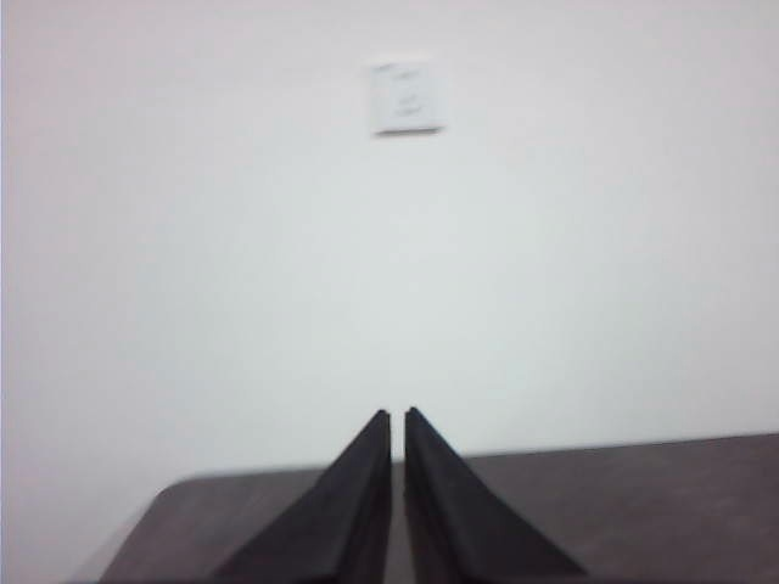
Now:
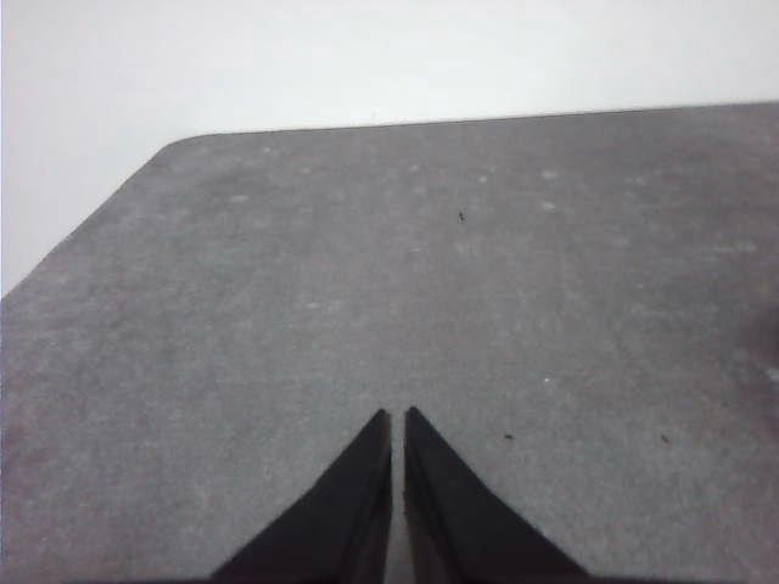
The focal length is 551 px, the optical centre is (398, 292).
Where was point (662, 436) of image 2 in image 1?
out of view
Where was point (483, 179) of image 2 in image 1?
hidden
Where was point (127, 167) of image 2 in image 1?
[114, 513]
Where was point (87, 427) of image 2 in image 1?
out of view
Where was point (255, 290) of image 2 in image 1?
out of view
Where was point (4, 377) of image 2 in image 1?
out of view
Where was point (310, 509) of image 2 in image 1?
on the gripper
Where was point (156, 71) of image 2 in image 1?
[157, 430]
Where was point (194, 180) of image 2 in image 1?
[180, 547]
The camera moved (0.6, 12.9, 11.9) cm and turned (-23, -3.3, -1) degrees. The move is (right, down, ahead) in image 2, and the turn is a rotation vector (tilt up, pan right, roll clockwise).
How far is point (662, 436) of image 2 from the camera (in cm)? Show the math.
Match in image 1: out of view, so can't triangulate
Depth ≈ 26.6 cm
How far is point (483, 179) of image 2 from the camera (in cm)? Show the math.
Match in image 1: hidden, so can't triangulate
Depth ≈ 53.7 cm
